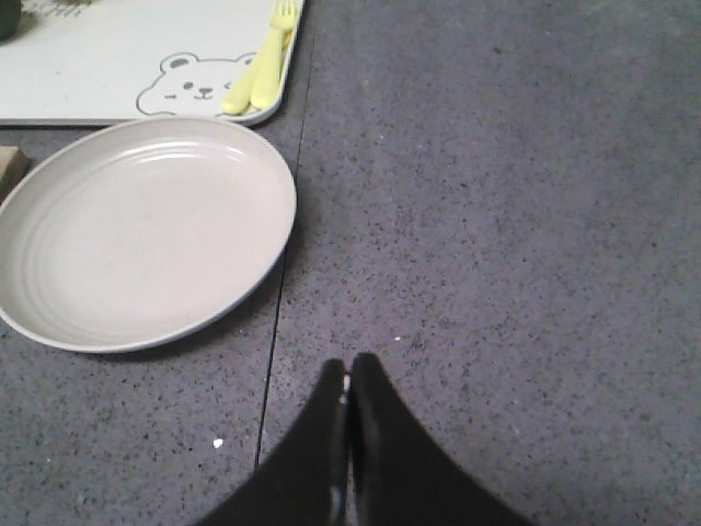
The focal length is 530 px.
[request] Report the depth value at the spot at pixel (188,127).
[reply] 42.0 cm.
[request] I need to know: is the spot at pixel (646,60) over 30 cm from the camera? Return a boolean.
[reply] True
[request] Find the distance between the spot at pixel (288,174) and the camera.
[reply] 36.1 cm.
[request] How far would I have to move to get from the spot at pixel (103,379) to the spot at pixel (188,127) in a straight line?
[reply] 20.4 cm.
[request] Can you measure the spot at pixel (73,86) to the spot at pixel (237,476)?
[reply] 39.8 cm.
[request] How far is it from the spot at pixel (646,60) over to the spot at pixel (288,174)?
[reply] 32.0 cm.
